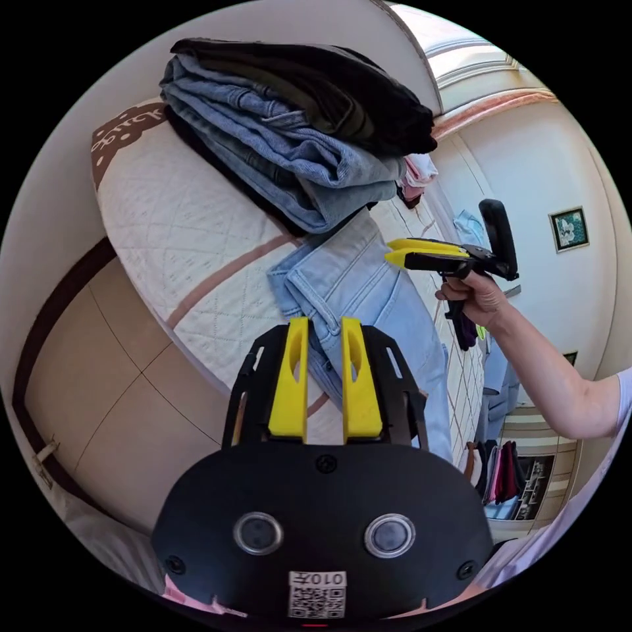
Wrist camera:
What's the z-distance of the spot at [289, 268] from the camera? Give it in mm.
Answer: about 194 mm
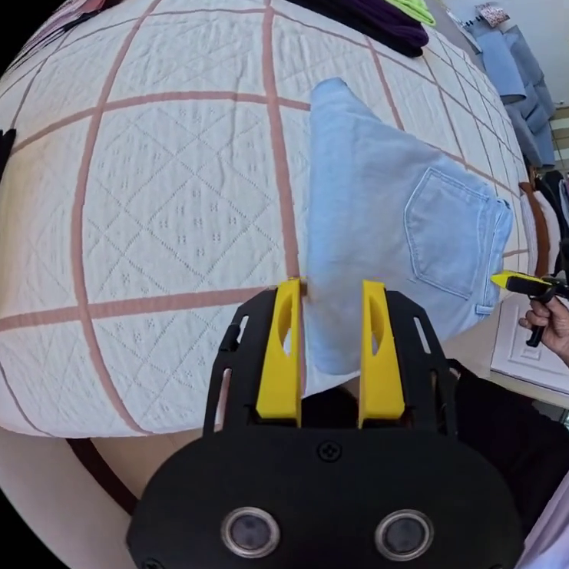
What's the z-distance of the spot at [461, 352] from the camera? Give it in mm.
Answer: about 1252 mm
